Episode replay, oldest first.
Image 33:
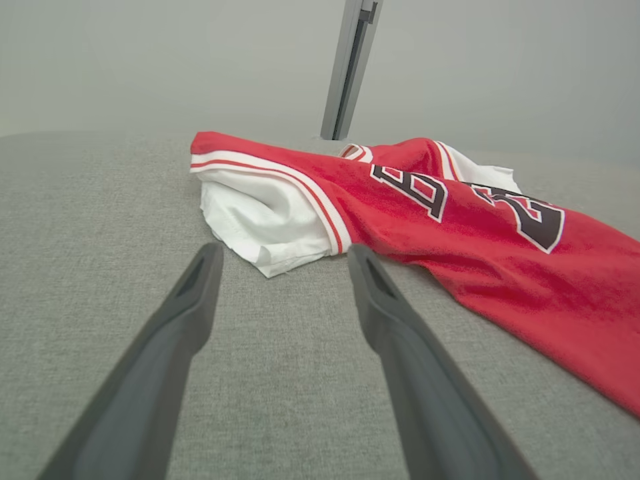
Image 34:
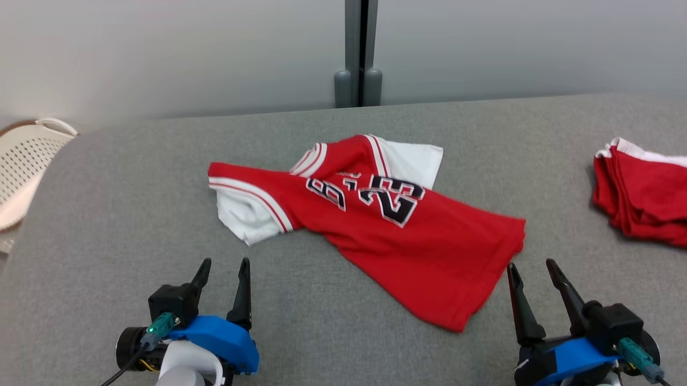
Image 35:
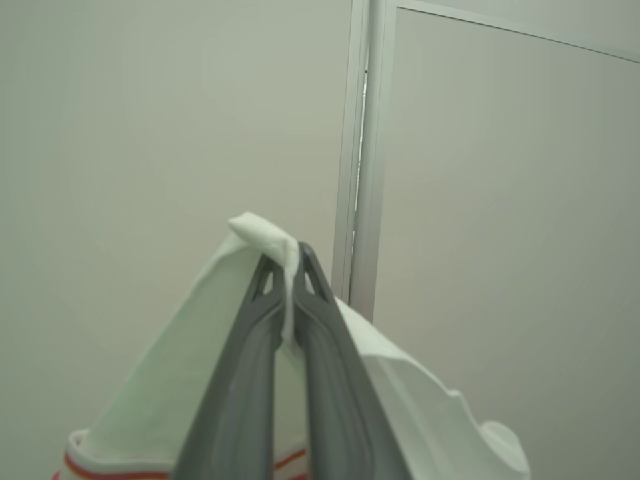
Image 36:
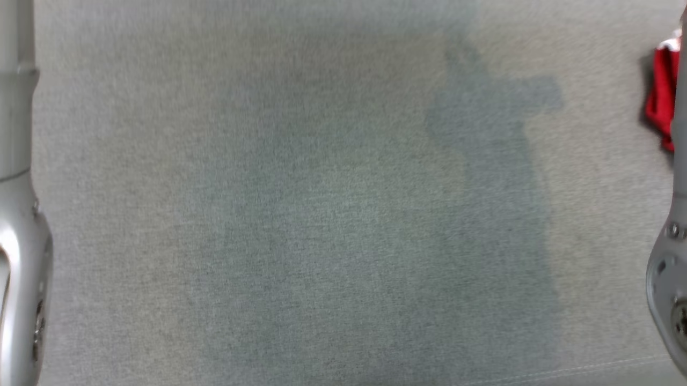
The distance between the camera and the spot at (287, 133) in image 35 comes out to 18 in.
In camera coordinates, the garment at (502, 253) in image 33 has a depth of 9 in.
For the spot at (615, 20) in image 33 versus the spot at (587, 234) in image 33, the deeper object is the spot at (615, 20) in image 33.
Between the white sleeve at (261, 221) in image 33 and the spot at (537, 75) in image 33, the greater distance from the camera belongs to the spot at (537, 75) in image 33.
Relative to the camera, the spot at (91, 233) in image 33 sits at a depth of 9 in.
